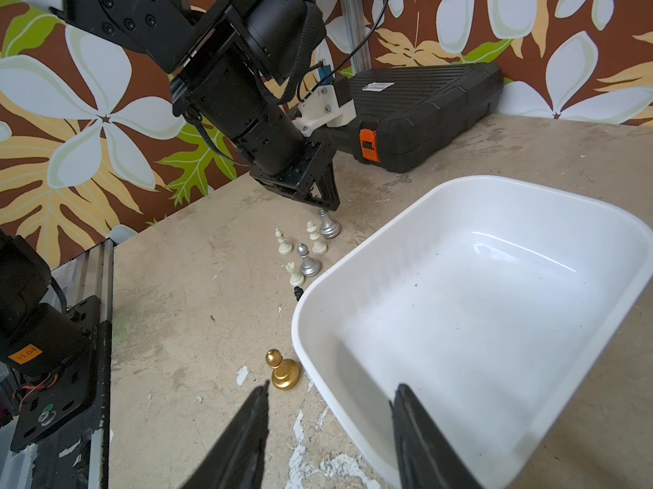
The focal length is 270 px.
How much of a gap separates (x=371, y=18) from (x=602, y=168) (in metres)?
0.595

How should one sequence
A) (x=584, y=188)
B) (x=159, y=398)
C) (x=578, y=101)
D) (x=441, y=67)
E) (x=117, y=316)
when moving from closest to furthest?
1. (x=159, y=398)
2. (x=584, y=188)
3. (x=117, y=316)
4. (x=578, y=101)
5. (x=441, y=67)

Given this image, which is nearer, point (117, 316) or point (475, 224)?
point (475, 224)

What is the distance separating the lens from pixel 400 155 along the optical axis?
0.416m

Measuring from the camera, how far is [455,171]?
0.413 m

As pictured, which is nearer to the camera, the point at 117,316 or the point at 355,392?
the point at 355,392

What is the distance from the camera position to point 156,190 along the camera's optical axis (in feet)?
1.986

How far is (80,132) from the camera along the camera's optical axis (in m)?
0.500

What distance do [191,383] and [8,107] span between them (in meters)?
0.523

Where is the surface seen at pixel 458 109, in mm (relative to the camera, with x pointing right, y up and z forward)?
(214, 205, 444)

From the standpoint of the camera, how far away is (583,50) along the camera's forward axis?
0.406 metres

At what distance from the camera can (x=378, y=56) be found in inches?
28.07

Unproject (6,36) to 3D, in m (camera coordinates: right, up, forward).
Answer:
(-0.477, 0.289, 0.412)

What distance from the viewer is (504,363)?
208mm

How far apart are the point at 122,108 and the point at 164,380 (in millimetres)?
487

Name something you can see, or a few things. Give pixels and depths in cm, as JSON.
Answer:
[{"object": "white storage box", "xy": [491, 322], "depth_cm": 23.3}, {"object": "gold pawn", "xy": [283, 371], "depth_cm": 24.2}, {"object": "table", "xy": [192, 297], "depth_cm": 37.7}, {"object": "orange latch", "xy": [368, 146], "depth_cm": 45.8}, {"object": "black case", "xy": [418, 111], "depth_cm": 41.5}]

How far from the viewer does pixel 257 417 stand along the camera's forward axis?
8.2cm

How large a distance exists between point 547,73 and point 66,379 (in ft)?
2.610
